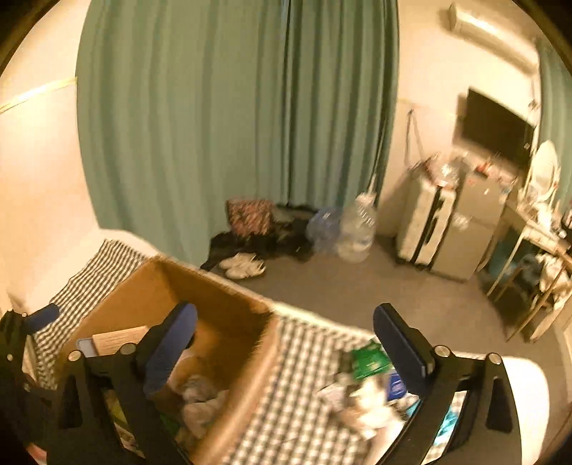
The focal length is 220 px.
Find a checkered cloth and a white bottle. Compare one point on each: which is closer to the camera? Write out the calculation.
Checkered cloth: pixel (116, 260), depth ≈ 45.4 cm
White bottle: pixel (358, 218), depth ≈ 130.5 cm
Depths: 45.4 < 130.5
Answer: checkered cloth
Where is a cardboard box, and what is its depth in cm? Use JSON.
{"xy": [235, 346], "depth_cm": 32.0}
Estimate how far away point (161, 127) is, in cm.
73.4
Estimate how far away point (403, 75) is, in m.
1.117
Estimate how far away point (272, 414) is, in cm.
24.1
